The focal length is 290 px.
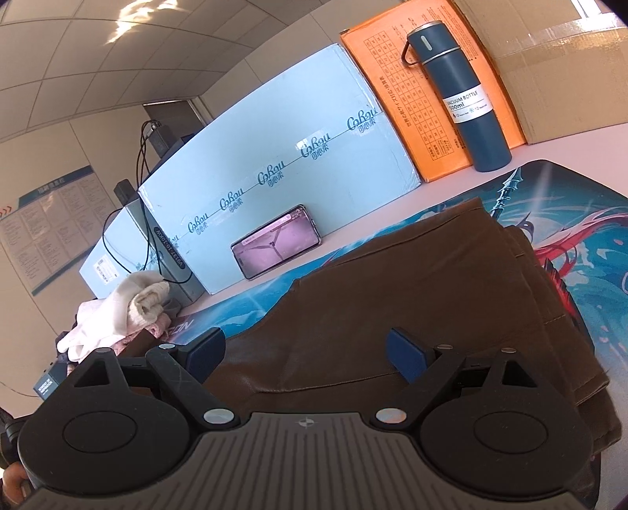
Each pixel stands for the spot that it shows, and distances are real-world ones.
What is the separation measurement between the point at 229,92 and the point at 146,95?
1425mm

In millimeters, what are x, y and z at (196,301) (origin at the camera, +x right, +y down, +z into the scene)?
(-252, 96, 650)

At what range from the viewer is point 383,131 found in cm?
43.0

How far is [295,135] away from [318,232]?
0.552 feet

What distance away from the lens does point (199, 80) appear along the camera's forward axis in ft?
11.44

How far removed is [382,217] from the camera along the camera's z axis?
1.438ft

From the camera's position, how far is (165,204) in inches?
21.03

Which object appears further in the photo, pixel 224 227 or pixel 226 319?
pixel 224 227

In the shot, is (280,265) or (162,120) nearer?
(280,265)

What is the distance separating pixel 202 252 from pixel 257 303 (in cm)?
21.8

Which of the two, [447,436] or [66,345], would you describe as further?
[66,345]

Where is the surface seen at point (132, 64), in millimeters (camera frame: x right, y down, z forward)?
(-1716, -1974, 2069)

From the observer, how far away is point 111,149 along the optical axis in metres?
2.48

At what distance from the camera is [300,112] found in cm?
43.4

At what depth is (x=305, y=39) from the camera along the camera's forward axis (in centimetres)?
325.8

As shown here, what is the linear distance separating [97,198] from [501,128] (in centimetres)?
296.8

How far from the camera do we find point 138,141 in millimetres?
2828

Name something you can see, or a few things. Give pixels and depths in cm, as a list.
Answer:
- orange box (397, 102): 40.4 cm
- phone (277, 243): 51.1 cm
- dark blue vacuum bottle (457, 94): 31.1 cm
